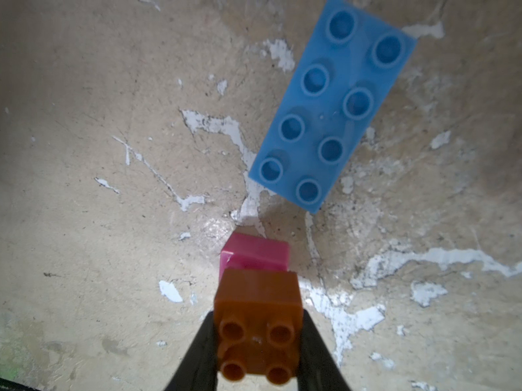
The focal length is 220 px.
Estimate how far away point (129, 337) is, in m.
0.159
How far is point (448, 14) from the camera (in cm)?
8.2
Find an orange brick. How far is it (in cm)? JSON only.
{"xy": [258, 308], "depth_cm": 7.8}
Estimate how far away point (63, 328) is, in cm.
17.0
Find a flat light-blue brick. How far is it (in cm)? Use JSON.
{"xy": [332, 109], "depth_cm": 8.0}
